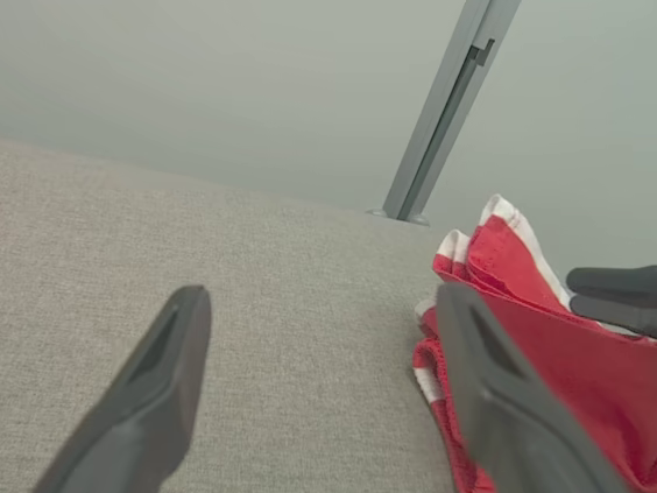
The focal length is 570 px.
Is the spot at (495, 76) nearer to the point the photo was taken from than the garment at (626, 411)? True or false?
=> false
